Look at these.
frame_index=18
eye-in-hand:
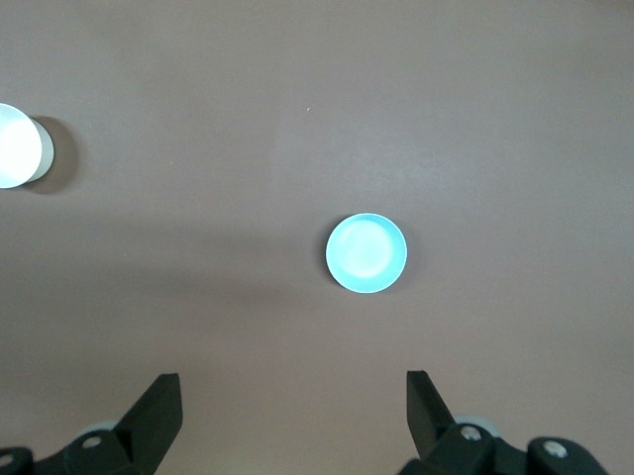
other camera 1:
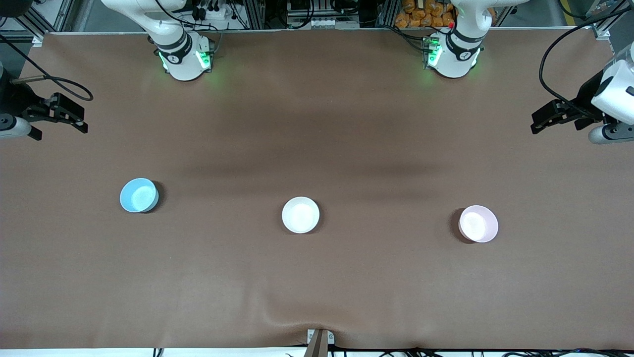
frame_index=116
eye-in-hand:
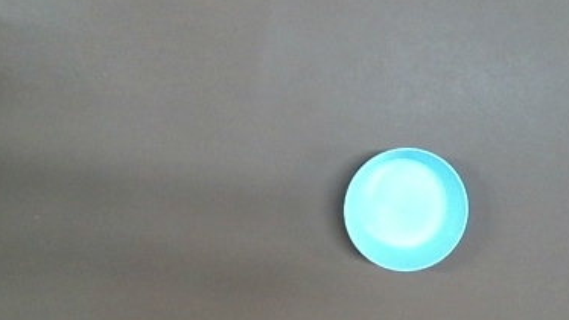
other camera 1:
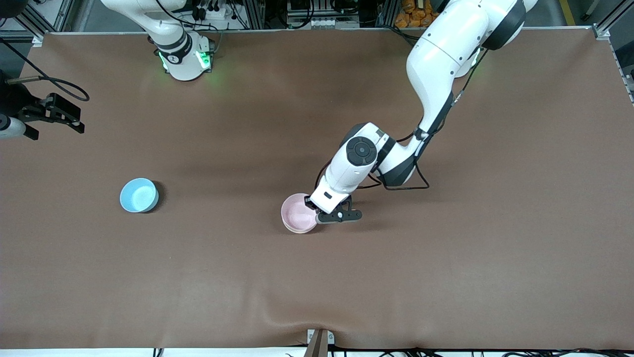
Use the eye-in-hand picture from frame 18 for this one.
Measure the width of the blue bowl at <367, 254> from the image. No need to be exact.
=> 0.12 metres
